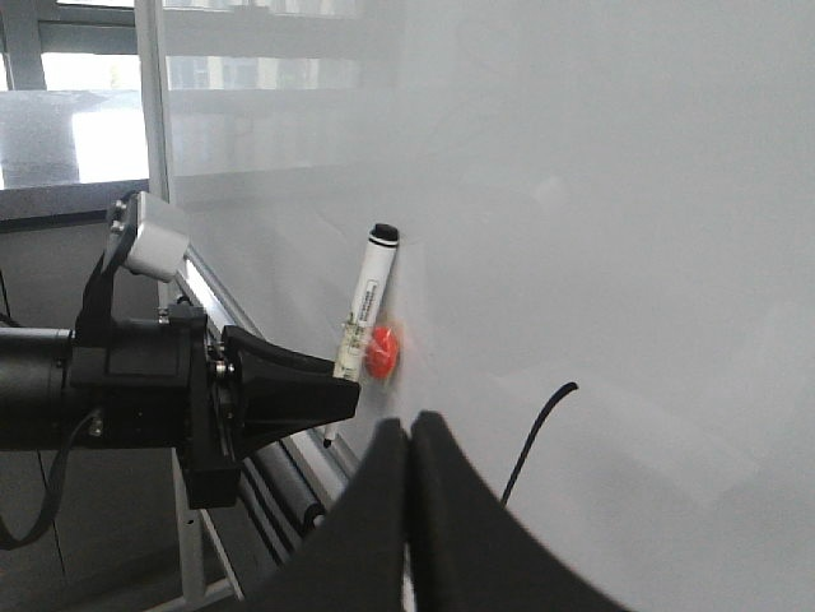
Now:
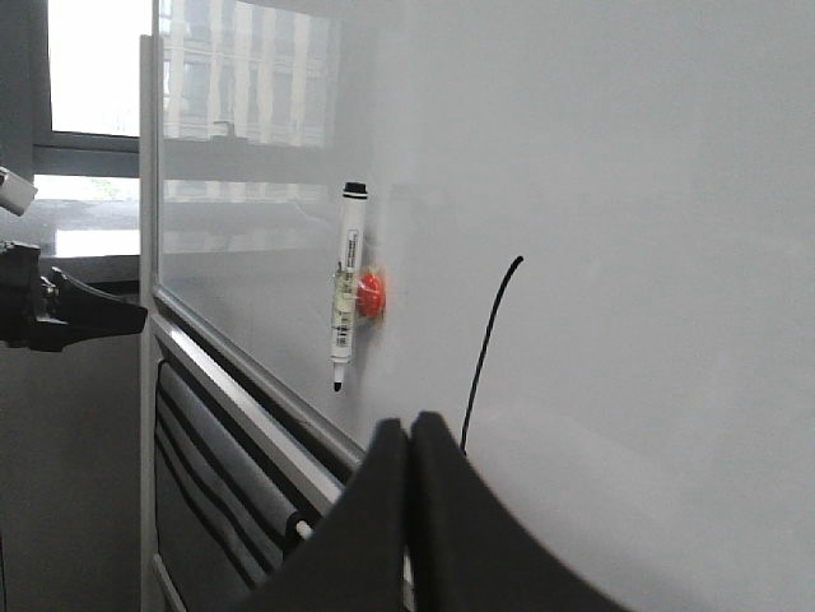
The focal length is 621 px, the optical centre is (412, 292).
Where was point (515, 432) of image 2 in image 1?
hidden
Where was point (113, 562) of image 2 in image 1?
[146, 471]
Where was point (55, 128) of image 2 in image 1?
[59, 2]
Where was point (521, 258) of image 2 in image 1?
[567, 391]
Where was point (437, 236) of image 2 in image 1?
[465, 314]
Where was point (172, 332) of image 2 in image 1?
[189, 279]
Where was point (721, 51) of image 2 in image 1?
out of view
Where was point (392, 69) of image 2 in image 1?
[419, 85]
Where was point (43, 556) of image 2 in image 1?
[78, 466]
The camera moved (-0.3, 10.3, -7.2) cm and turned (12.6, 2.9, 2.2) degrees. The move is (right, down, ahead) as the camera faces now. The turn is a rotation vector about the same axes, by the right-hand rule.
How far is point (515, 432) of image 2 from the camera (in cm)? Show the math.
Same point in image 1: hidden, so can't triangulate
Depth: about 31.3 cm
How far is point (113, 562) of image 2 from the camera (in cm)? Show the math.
Same point in image 1: (146, 471)
Lens distortion: small
Corrected for the turn = (146, 471) rotated by (-12.6, -2.9, -2.2) degrees = (90, 651)
Shift in y = 651 - 562 = 89 px
Pixels from centre = 651 - 292 = 359 px
Depth = (focal length * move down - pixels from centre * move ahead) / shift = (621 * 10.3 - 359 * (-7.2)) / 89 = (6396.3 - (-2584.8)) / 89 = 8981.1 / 89 = 100.9 cm
